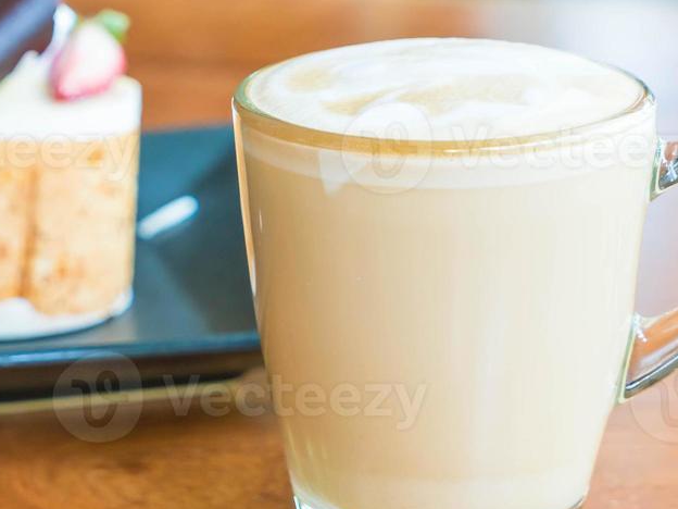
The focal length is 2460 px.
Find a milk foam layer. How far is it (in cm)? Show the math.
Pixel: (441, 89)
Edge pixels: (247, 89), (639, 89)
Size in pixels = 639 − 247 = 392 px
True size ≈ 7.7 cm
Depth = focal length × true size ÷ size in pixels = 2460 × 7.7 ÷ 392 = 48.3 cm
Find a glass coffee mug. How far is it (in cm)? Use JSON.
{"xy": [464, 293], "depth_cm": 47.0}
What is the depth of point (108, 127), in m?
0.613
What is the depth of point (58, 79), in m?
0.608
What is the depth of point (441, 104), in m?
0.468
